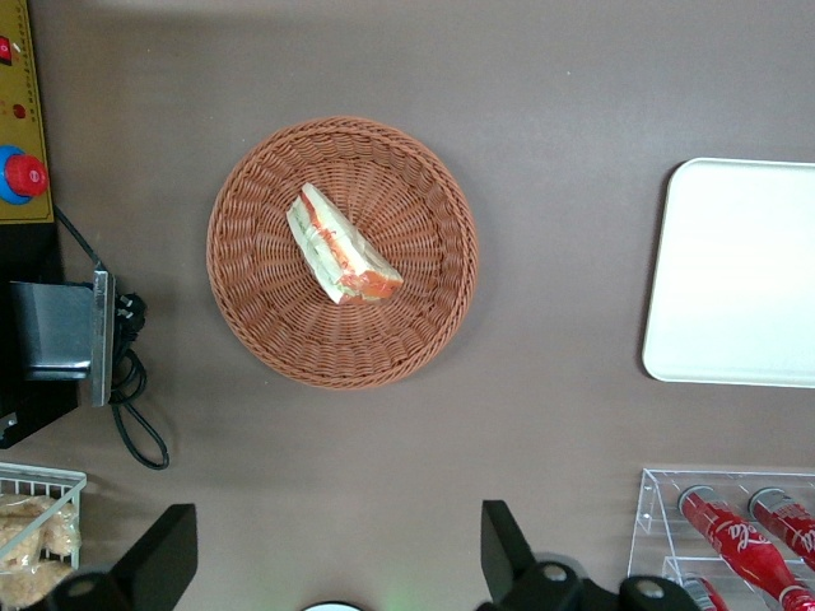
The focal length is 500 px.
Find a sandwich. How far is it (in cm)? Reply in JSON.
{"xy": [339, 247], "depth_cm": 47.8}
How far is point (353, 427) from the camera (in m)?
0.633
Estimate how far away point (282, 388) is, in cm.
62.3
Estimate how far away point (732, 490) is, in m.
0.646
